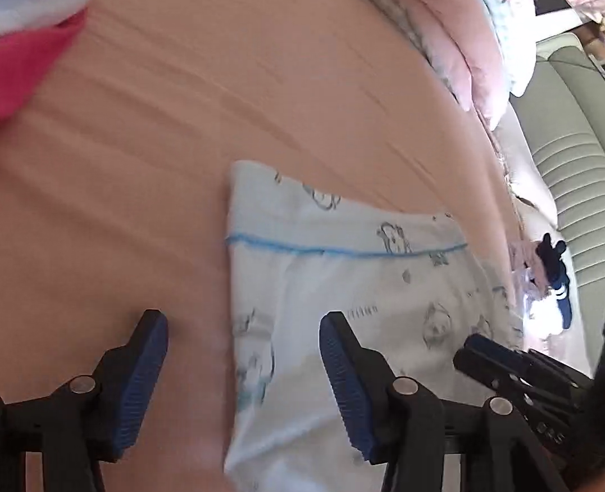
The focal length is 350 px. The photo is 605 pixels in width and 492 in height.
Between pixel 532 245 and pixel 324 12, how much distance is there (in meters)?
0.508

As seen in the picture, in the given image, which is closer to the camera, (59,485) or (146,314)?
(59,485)

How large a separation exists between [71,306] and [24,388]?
0.110 feet

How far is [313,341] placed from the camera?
0.533 ft

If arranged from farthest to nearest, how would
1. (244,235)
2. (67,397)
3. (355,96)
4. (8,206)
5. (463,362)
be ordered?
(355,96) → (463,362) → (244,235) → (8,206) → (67,397)

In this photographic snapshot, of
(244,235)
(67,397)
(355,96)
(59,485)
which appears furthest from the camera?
(355,96)

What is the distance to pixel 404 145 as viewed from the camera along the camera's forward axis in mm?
337

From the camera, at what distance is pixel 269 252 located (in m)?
0.161

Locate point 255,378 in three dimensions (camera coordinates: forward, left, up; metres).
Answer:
(0.135, 0.018, -0.054)

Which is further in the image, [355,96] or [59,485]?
[355,96]

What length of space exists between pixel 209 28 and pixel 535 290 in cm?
58.6

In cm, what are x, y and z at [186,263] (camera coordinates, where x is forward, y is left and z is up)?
(13.4, 4.6, -0.7)

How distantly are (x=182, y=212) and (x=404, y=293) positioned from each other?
5.99 inches

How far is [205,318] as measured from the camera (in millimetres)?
132

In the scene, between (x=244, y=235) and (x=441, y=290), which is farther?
(x=441, y=290)

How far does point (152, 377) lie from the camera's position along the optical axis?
9.1cm

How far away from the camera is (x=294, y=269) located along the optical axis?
16.8cm

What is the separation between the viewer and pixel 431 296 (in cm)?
24.4

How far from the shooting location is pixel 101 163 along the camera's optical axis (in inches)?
4.67

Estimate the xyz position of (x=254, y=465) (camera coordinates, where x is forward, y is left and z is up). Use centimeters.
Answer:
(12.2, 1.6, -9.1)

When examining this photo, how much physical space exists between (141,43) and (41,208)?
11.2 cm

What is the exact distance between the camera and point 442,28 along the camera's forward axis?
550mm

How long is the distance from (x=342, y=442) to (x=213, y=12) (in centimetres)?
28.1
